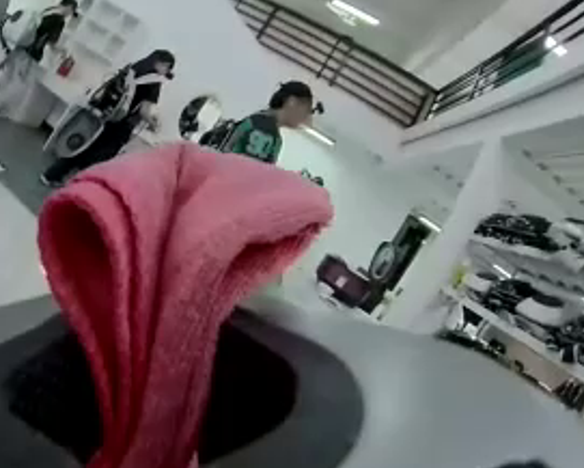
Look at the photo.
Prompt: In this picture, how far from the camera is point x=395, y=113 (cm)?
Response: 499.4 cm.

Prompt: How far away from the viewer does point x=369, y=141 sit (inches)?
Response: 197.3 in.

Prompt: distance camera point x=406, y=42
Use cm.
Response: 704.8 cm.

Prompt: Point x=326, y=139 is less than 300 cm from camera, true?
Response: Nope.

